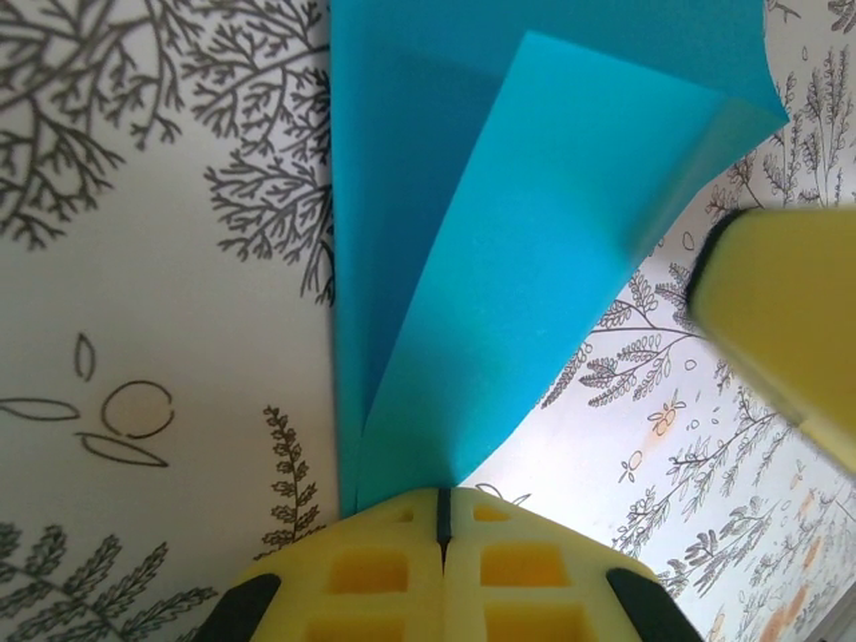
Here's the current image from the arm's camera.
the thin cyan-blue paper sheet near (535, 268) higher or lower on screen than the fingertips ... higher
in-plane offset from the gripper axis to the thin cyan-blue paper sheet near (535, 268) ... 1.6 centimetres right, then 4.1 centimetres up
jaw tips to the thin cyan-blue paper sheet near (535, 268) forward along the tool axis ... 1.5 centimetres
